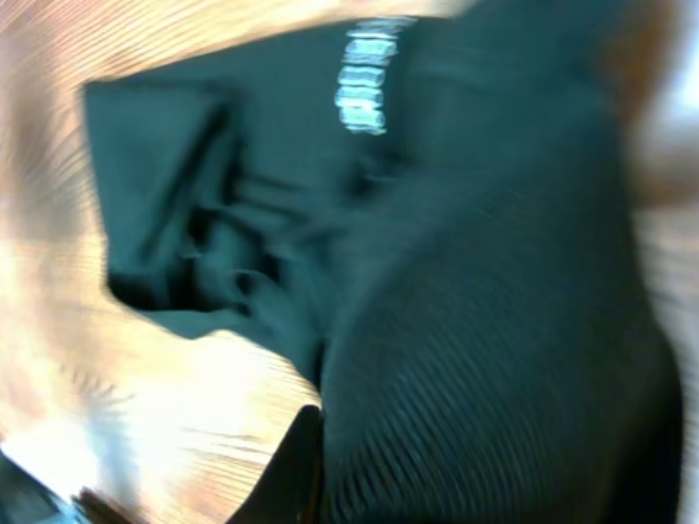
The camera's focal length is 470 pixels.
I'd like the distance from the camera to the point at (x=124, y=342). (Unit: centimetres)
46.7 cm.
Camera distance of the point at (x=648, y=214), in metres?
Estimated at 0.179 m.
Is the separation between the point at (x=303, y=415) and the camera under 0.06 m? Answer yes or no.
no
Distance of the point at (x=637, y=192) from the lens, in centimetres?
Roughly 17.9 cm.
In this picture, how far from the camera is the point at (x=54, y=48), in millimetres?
The point at (x=54, y=48) sits about 397 mm away.
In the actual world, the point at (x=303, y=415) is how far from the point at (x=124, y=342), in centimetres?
About 44.2 cm, straight-line.
